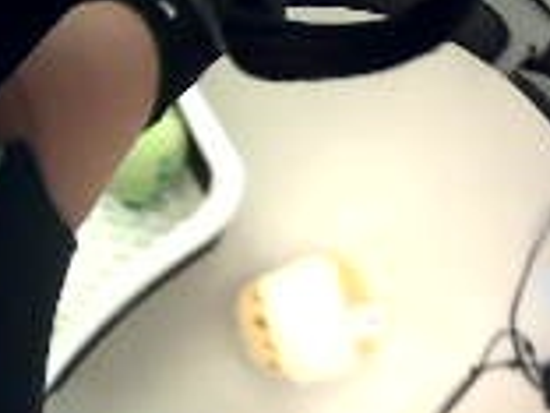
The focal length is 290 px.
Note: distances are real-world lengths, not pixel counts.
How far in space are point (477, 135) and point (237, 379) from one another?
485mm

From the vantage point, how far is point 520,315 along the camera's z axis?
251mm

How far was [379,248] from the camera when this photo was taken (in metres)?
0.307

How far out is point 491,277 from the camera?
0.278 m

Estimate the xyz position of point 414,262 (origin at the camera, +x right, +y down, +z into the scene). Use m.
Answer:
(0.158, 0.062, 0.299)

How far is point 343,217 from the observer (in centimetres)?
32.7

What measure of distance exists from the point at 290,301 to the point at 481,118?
1.461 feet

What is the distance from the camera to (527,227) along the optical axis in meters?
0.305

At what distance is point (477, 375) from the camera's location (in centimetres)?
22.1

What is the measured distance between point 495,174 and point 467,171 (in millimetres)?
54

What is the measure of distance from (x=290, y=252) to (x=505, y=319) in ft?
0.917

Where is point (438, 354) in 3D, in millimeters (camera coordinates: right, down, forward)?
(172, 160, 248)

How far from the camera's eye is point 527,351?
223mm

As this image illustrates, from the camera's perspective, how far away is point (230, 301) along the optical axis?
0.297 m

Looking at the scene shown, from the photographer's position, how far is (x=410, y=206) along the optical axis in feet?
1.083

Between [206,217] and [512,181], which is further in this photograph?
[512,181]

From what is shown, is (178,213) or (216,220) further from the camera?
(178,213)

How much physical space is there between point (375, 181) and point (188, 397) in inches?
12.96

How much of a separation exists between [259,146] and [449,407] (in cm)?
38.7

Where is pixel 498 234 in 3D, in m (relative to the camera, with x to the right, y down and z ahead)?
(0.294, 0.026, 0.304)

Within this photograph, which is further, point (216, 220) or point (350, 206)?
point (350, 206)
